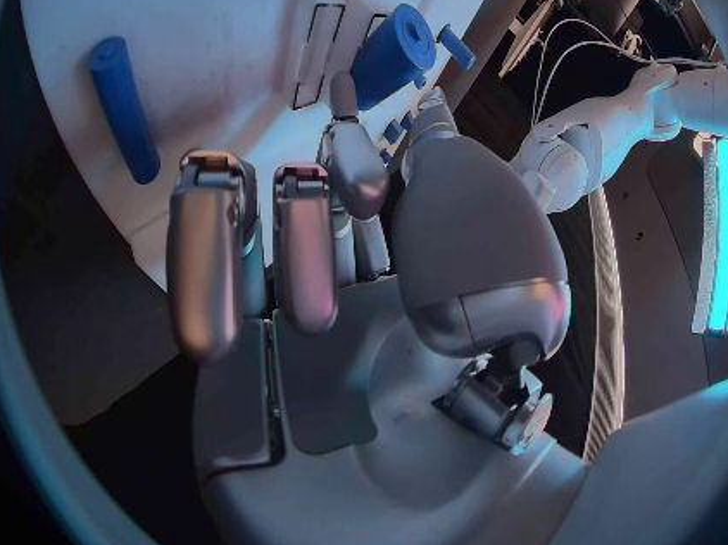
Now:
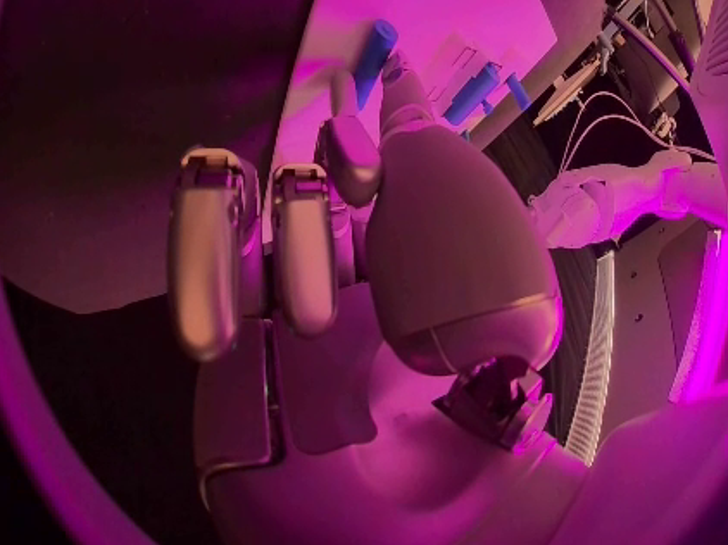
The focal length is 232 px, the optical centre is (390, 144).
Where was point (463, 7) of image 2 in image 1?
out of view
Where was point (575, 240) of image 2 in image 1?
[564, 203]
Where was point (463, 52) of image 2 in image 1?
[321, 16]
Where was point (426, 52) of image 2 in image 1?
[263, 39]
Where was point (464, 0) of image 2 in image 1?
out of view
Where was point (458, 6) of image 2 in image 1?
out of view
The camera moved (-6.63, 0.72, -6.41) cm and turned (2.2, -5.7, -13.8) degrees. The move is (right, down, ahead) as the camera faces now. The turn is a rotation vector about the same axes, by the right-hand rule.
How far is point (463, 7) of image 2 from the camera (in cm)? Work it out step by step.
In image 1: out of view, so can't triangulate
Estimated depth ≈ 14.7 cm
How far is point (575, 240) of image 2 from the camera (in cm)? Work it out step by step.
In image 1: (564, 203)
Lens distortion: too large to triangulate
Estimated depth ≈ 29.4 cm
